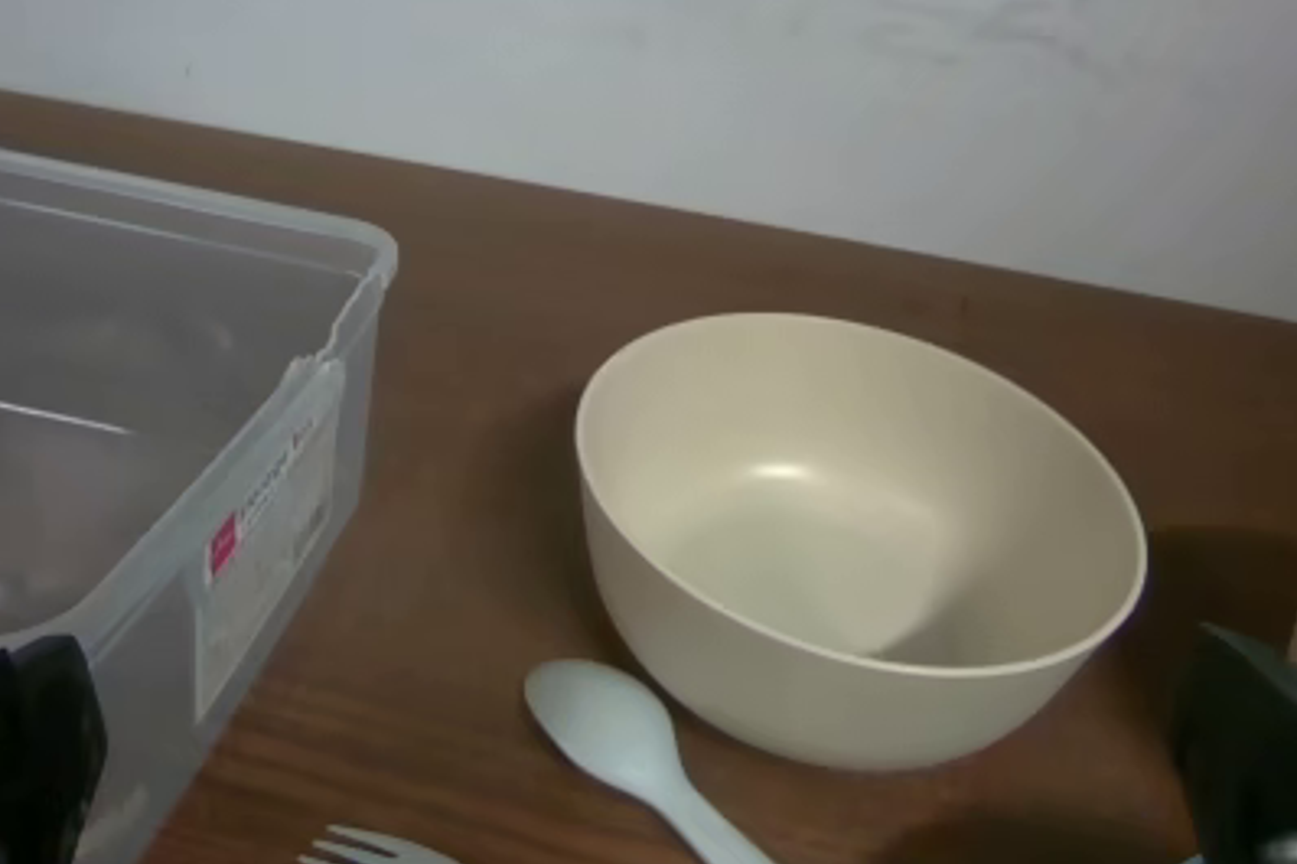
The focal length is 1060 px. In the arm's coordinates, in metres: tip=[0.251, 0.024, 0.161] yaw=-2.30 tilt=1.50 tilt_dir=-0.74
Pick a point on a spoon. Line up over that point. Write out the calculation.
Spoon: pixel (601, 715)
Going straight down, the gripper lands: below the picture
Error right in the picture ≈ 0.017 m
Error up in the picture ≈ 0.137 m
Picture right, in the arm's axes = (cos(yaw), sin(yaw)) = (cos(-2.30), sin(-2.30)) = (-0.666, -0.746)
Picture up, in the arm's axes = (-sin(yaw), cos(yaw)) = (0.746, -0.666)
Move = error right · picture right + error up · picture up = 0.017 · (-0.666, -0.746) + 0.137 · (0.746, -0.666) = (0.091, -0.104) m
Goal = tip + move = (0.251, 0.024) + (0.091, -0.104) = (0.342, -0.080) m
Distance to move = √(0.091² + (-0.104)²) = 0.138 m
Lined up before moving (within 0.02 m)? 0.138 ≥ 0.02, so no
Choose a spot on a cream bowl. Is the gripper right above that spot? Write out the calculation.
Cream bowl: pixel (868, 542)
Going straight down, the gripper lands: below the picture
Error right in the picture ≈ 0.112 m
Error up in the picture ≈ 0.227 m
Picture right, in the arm's axes = (cos(yaw), sin(yaw)) = (cos(-2.30), sin(-2.30)) = (-0.666, -0.746)
Picture up, in the arm's axes = (-sin(yaw), cos(yaw)) = (0.746, -0.666)
Move = error right · picture right + error up · picture up = 0.112 · (-0.666, -0.746) + 0.227 · (0.746, -0.666) = (0.095, -0.235) m
Goal = tip + move = (0.251, 0.024) + (0.095, -0.235) = (0.346, -0.211) m
Distance to move = √(0.095² + (-0.235)²) = 0.253 m
Lined up (within 0.02 m)? 0.253 ≥ 0.02, so no
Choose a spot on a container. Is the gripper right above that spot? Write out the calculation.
Container: pixel (37, 451)
Going straight down, the gripper lands: below the picture
Error right in the picture ≈ -0.183 m
Error up in the picture ≈ 0.231 m
Picture right, in the arm's axes = (cos(yaw), sin(yaw)) = (cos(-2.30), sin(-2.30)) = (-0.666, -0.746)
Picture up, in the arm's axes = (-sin(yaw), cos(yaw)) = (0.746, -0.666)
Move = error right · picture right + error up · picture up = -0.183 · (-0.666, -0.746) + 0.231 · (0.746, -0.666) = (0.294, -0.017) m
Goal = tip + move = (0.251, 0.024) + (0.294, -0.017) = (0.545, 0.007) m
Distance to move = √(0.294² + (-0.017)²) = 0.294 m
Lined up (within 0.02 m)? 0.294 ≥ 0.02, so no
